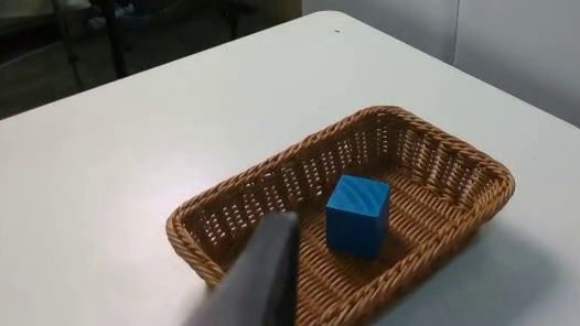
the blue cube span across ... 6.3 cm
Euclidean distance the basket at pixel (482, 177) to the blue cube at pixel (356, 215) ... 14.3 cm
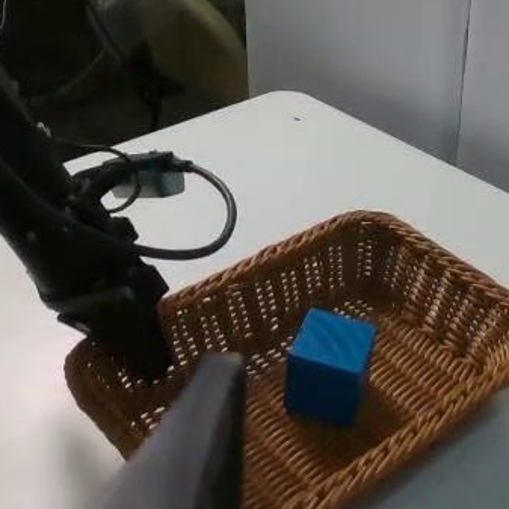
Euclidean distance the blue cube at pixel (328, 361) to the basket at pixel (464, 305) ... 13.4 cm
